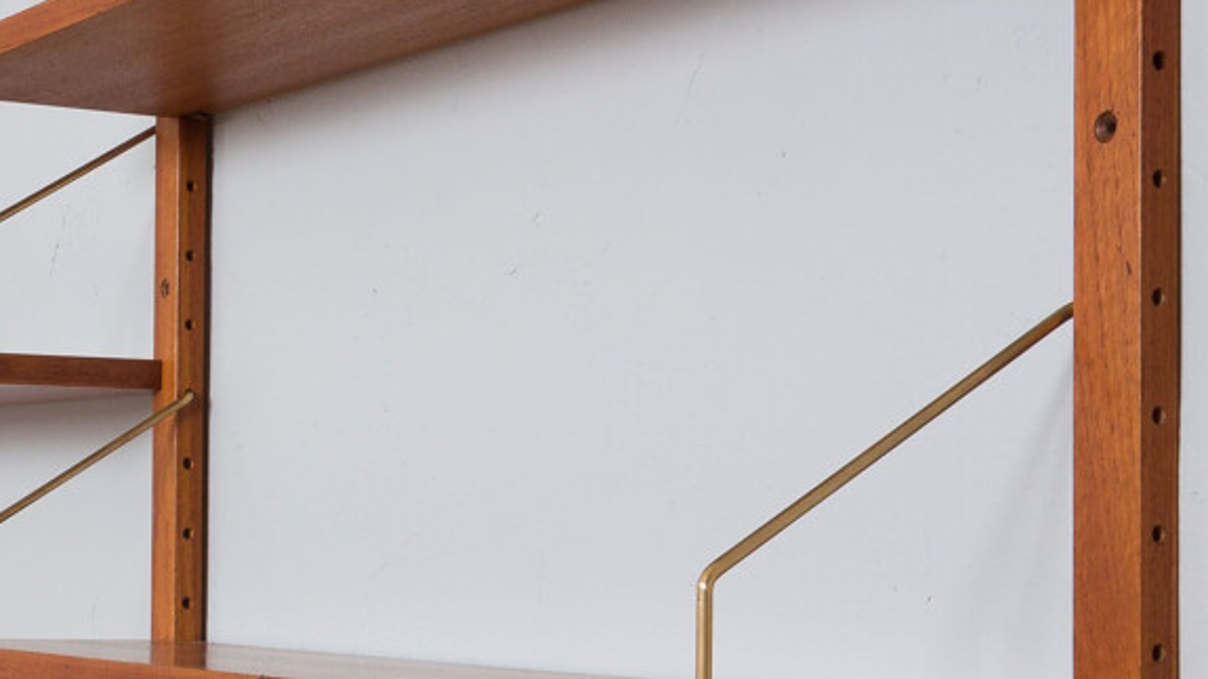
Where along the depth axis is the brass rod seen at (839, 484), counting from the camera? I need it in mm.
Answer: approximately 1418 millimetres
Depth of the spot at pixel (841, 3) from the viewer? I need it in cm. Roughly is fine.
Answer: approximately 165 centimetres
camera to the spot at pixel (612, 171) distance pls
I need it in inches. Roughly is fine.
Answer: approximately 70 inches
